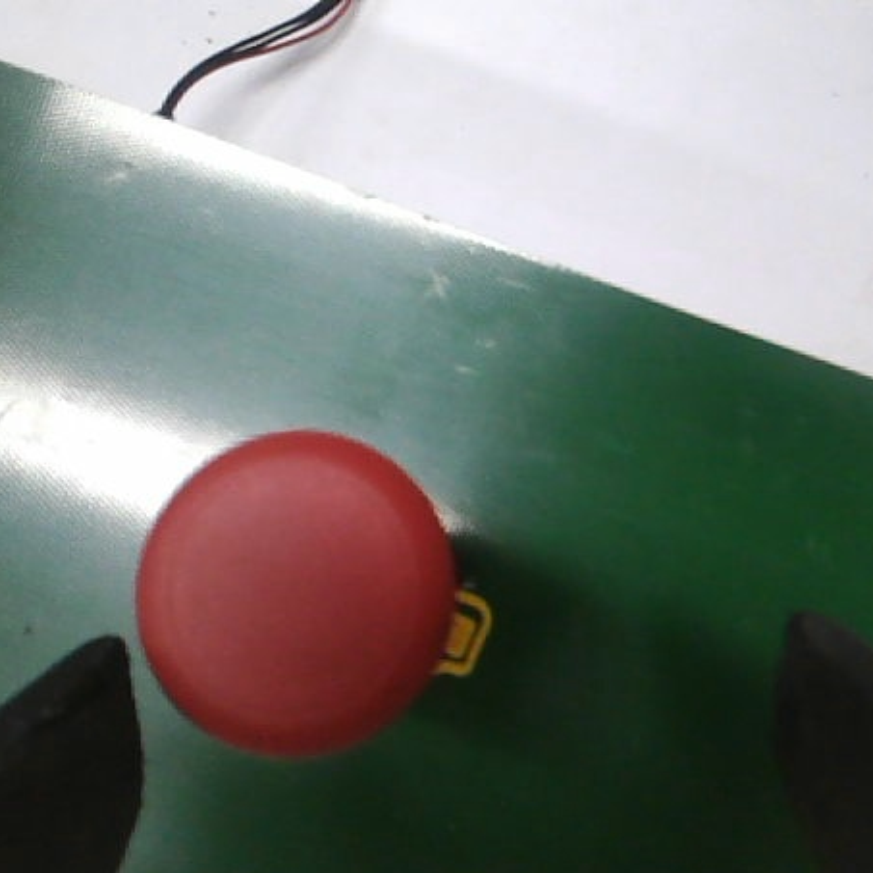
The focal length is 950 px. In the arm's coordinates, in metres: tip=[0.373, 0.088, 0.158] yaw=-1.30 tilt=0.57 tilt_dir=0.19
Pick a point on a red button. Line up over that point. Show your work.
Red button: pixel (297, 588)
Going straight down, the gripper lands at: (453, 679)
Error right in the picture ≈ -0.019 m
Error up in the picture ≈ 0.013 m
Picture right, in the arm's axes = (cos(yaw), sin(yaw)) = (cos(-1.30), sin(-1.30)) = (0.267, -0.964)
Picture up, in the arm's axes = (-sin(yaw), cos(yaw)) = (0.964, 0.267)
Move = error right * picture right + error up * picture up = -0.019 * (0.267, -0.964) + 0.013 * (0.964, 0.267) = (0.007, 0.022) m
New position = tip + move = (0.373, 0.088) + (0.007, 0.022) = (0.380, 0.110) m
Length of the move = sqrt(0.007^2 + 0.022^2) = 0.023 m
Lined up before the move (within 0.02 m)? 0.023 >= 0.02, so no
